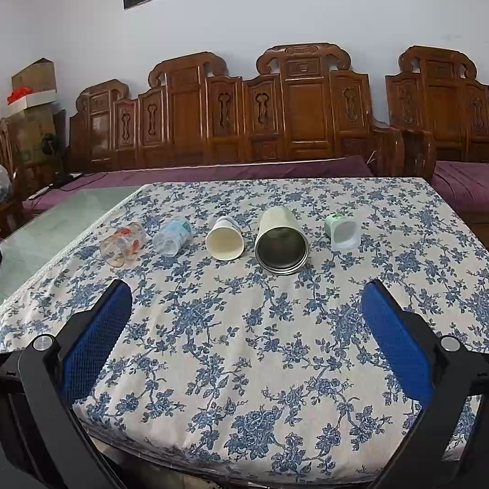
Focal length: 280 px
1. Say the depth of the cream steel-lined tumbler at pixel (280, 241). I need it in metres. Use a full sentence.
From the lens, the cream steel-lined tumbler at pixel (280, 241) is about 0.486 metres away.
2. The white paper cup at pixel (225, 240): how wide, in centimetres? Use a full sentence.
The white paper cup at pixel (225, 240) is approximately 7.5 centimetres in width.
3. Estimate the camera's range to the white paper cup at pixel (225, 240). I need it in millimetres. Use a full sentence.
Measured from the camera, the white paper cup at pixel (225, 240) is 529 millimetres away.
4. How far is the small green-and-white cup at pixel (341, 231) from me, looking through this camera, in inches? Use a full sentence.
The small green-and-white cup at pixel (341, 231) appears at a camera distance of 20.1 inches.
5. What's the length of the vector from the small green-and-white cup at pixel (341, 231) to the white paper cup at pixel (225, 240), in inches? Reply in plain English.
Straight-line distance, the small green-and-white cup at pixel (341, 231) to the white paper cup at pixel (225, 240): 8.6 inches.
